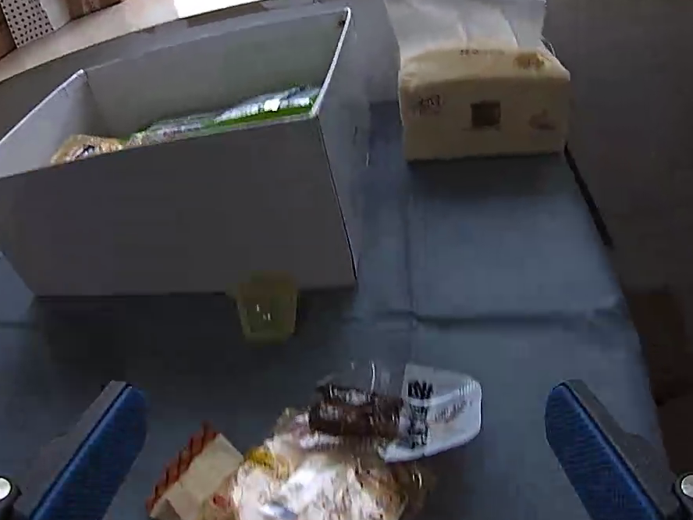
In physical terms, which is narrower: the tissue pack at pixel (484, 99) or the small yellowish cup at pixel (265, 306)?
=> small yellowish cup
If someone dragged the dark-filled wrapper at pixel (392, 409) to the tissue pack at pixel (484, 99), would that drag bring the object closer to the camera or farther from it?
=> farther
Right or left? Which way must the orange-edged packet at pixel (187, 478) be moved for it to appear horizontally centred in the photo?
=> right
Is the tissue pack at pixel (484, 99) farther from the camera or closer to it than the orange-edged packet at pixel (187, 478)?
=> farther
